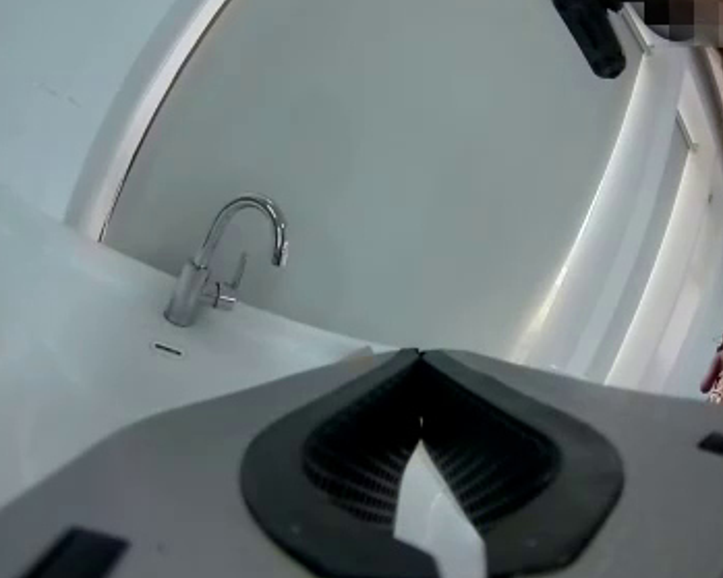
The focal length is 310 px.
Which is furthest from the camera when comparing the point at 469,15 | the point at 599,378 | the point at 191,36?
the point at 599,378

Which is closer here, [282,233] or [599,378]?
[282,233]

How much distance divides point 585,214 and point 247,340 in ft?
4.467

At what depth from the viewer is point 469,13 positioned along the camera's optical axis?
639mm

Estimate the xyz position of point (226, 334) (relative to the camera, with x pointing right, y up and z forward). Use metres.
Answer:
(-0.236, -0.086, 0.563)

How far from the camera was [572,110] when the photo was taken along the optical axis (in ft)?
2.954

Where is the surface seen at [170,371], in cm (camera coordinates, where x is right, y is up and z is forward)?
(-29.7, -14.0, 48.3)

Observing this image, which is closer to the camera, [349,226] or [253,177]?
[253,177]

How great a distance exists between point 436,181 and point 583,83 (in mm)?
830

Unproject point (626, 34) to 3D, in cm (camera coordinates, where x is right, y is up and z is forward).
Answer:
(128.3, 117.9, 84.6)

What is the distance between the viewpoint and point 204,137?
0.607 meters

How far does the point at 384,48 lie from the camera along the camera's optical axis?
0.631 metres

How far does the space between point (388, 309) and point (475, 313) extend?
1.162ft

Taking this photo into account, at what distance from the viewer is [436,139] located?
77.5 cm

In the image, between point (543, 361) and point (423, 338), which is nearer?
point (423, 338)

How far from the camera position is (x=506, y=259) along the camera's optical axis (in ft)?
3.442

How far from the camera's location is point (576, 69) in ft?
2.727

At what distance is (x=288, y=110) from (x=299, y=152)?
0.325 ft

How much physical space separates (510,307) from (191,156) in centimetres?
114.7

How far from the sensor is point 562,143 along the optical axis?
0.942 meters

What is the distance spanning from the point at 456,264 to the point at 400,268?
203 mm

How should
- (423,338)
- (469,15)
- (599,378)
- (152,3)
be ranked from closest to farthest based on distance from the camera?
1. (152,3)
2. (469,15)
3. (423,338)
4. (599,378)

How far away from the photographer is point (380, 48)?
0.627 metres
